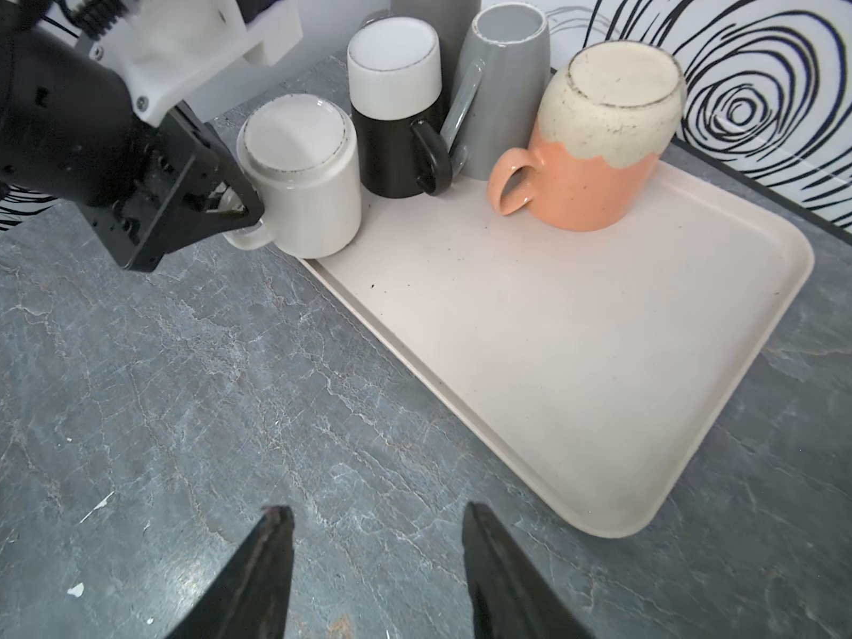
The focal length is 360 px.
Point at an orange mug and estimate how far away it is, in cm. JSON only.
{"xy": [610, 112], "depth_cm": 22.0}
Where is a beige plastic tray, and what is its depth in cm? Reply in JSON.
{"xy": [586, 342], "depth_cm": 25.3}
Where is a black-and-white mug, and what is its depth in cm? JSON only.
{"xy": [394, 63], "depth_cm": 25.5}
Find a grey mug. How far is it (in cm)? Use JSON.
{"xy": [504, 70], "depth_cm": 25.8}
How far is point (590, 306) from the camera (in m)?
0.265
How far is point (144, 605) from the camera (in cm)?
21.9
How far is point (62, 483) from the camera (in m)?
0.259
